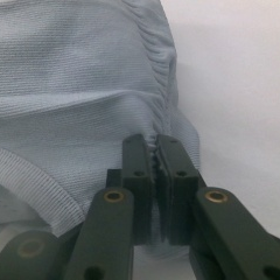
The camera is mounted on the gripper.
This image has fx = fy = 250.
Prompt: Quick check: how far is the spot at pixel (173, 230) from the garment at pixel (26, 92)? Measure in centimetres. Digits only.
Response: 6.9

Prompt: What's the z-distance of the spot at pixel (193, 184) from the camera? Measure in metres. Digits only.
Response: 0.076

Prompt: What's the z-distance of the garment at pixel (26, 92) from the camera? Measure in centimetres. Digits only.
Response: 8.9

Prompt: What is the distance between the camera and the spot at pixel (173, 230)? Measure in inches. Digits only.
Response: 3.1

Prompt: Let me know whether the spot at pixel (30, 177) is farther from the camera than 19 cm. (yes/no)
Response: No.

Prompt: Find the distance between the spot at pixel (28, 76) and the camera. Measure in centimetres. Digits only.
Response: 9.0

